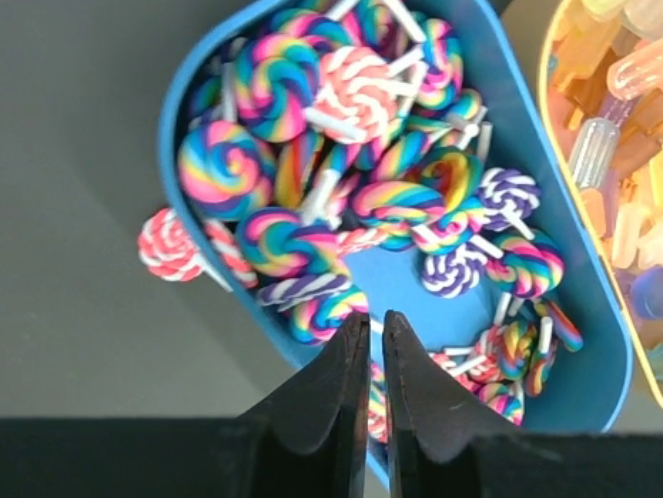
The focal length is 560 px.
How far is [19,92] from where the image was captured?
16.3 centimetres

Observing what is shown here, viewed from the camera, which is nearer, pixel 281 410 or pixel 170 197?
pixel 281 410

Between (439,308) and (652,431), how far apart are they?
0.506 feet

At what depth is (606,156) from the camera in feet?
0.66

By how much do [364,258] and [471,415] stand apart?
122 millimetres

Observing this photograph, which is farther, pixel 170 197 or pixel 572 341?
pixel 572 341

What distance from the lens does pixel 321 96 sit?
0.470 feet

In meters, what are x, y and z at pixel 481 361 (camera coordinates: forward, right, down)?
(0.215, 0.059, 0.044)

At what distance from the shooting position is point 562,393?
0.22 metres

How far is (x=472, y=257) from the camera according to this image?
0.20m

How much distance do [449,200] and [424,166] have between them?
0.02 meters

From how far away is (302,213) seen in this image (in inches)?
5.63

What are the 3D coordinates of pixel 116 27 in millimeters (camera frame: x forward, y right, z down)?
(166, -62, -64)

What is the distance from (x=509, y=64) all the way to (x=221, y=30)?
0.08 m

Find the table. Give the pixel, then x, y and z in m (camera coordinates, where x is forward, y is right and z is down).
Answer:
[39,84], at (0.164, -0.083, -0.047)

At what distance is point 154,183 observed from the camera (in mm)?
179

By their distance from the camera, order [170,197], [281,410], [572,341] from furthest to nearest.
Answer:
[572,341] > [170,197] > [281,410]

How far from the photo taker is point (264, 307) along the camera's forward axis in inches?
6.38
